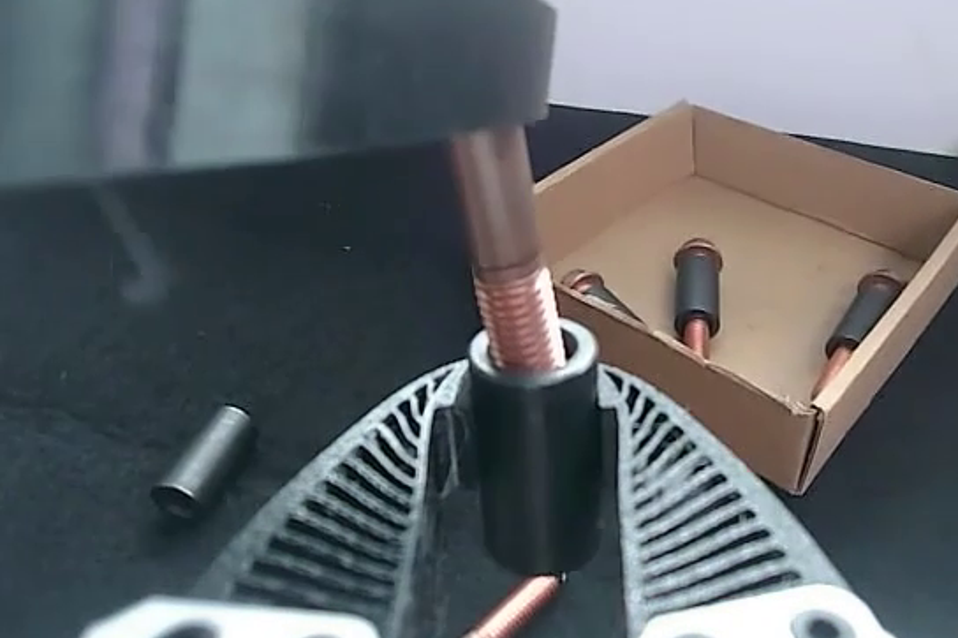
Going by the photo, to move the black cylindrical sleeve at <537, 489> to where the loose black sleeve at <203, 459> is, would you go right or left?
left

Which is it for the black cylindrical sleeve at <537, 489> to reach the loose black sleeve at <203, 459>: farther from the camera, or closer to it?
farther

Is the loose black sleeve at <203, 459> wider than 0.9 cm across? Write 1 for yes and 0 for no.
1

